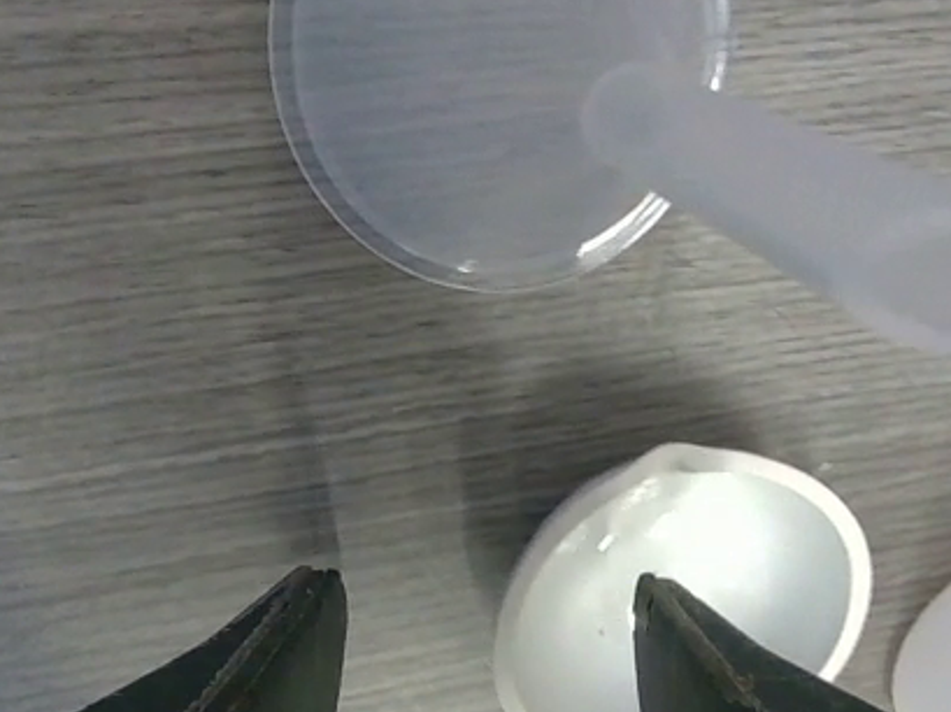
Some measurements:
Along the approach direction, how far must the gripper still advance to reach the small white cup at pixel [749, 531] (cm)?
About 1.0 centimetres along the axis.
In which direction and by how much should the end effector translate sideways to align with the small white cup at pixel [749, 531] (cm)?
Looks like 4.5 centimetres to the right.
